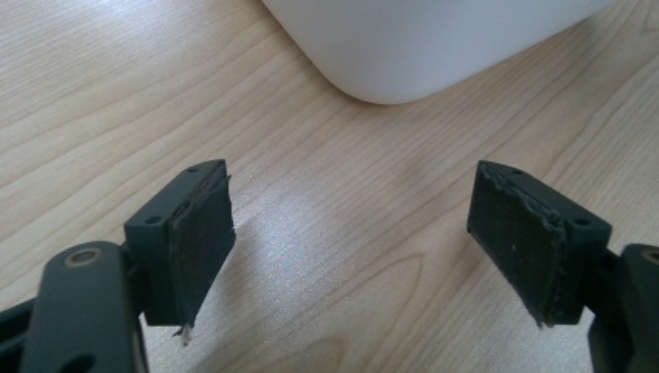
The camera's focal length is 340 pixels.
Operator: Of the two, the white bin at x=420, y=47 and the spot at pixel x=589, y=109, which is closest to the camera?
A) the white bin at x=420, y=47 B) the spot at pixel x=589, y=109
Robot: A
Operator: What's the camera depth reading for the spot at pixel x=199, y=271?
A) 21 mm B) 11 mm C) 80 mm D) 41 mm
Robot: C
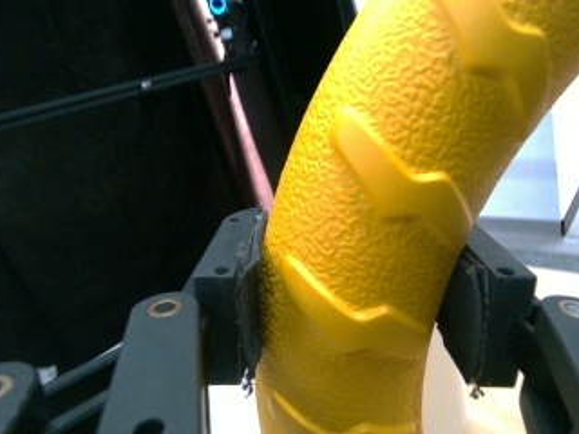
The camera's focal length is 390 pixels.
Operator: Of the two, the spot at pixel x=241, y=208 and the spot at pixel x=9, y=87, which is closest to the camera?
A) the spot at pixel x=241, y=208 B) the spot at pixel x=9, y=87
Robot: B
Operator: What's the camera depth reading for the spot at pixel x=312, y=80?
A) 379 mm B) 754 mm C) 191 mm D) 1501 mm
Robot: D
